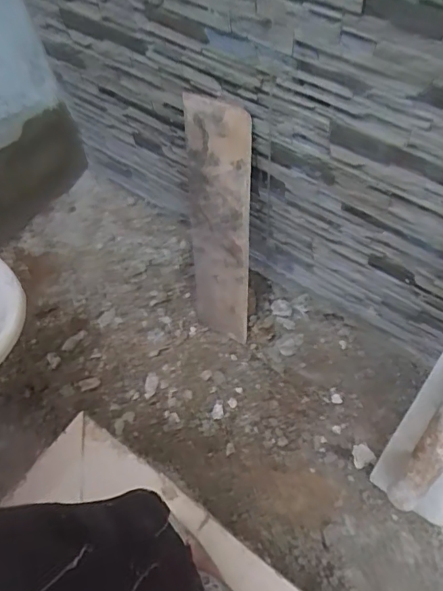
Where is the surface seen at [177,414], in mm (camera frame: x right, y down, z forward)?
(-66, 179, 769)

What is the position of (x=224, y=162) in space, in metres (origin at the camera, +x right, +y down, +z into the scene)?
(0.004, -0.166, 0.634)

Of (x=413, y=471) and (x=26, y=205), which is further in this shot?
(x=26, y=205)

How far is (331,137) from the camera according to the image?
53.3cm

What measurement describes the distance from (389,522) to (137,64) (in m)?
0.678

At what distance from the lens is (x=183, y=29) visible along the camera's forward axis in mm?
565

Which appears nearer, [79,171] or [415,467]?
[415,467]

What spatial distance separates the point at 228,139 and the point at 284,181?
0.087 meters

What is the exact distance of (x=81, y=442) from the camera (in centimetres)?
58.4

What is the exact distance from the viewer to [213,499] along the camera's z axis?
0.701m

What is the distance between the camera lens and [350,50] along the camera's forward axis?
453 millimetres

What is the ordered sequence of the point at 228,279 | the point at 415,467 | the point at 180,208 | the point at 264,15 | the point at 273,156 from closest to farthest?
the point at 264,15 → the point at 415,467 → the point at 273,156 → the point at 228,279 → the point at 180,208

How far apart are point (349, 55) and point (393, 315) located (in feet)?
1.217

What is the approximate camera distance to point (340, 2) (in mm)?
429

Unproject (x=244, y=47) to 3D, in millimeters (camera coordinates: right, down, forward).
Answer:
(23, -256, 520)

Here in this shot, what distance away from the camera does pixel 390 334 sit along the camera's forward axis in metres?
0.743

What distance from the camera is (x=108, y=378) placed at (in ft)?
2.615

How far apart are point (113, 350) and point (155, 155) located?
12.36 inches

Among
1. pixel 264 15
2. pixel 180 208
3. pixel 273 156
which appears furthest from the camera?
pixel 180 208

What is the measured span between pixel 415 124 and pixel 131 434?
549mm

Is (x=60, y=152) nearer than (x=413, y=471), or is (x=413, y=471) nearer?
(x=413, y=471)

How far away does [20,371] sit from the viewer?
0.818 metres

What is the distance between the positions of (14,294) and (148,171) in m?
0.342
